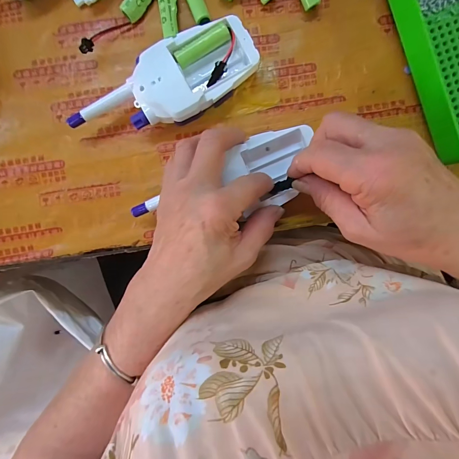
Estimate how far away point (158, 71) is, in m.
0.243
